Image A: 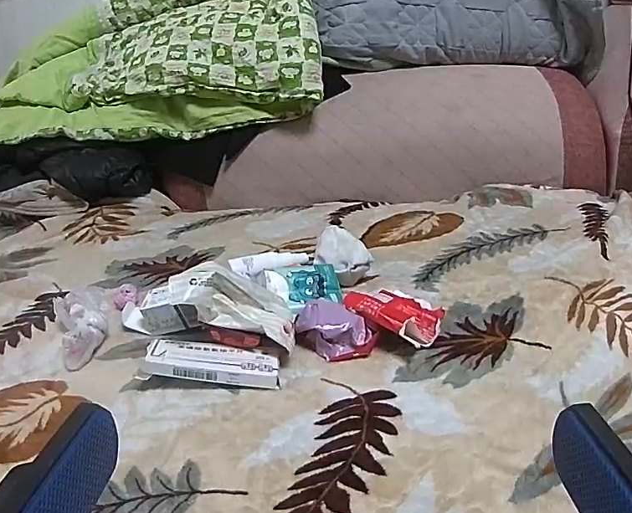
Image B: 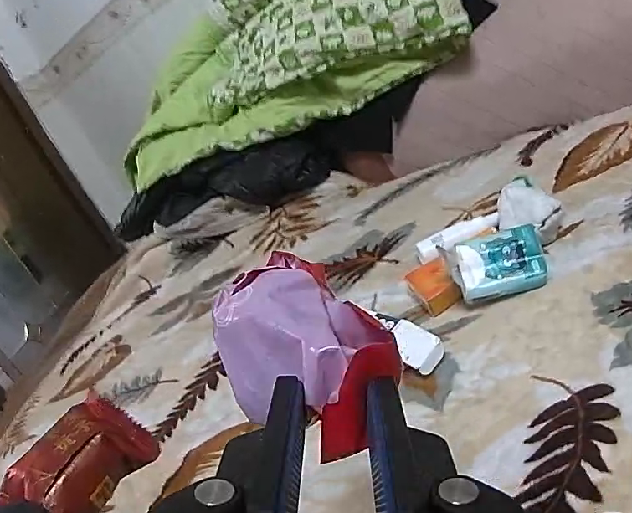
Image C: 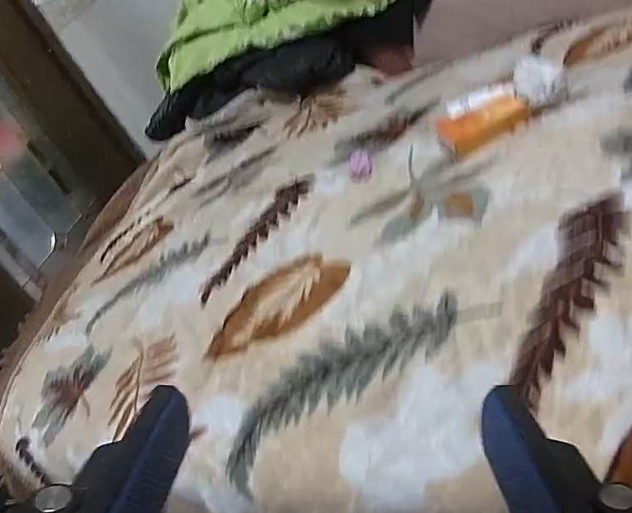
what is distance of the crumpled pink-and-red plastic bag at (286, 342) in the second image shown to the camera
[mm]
about 127 mm

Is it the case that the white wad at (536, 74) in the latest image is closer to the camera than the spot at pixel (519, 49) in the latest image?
yes

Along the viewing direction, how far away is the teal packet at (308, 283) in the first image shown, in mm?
about 518 mm

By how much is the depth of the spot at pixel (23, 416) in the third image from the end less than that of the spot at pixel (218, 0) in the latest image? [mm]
558 mm

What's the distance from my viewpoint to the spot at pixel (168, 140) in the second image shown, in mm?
about 900 mm

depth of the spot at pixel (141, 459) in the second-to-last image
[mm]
about 183 mm

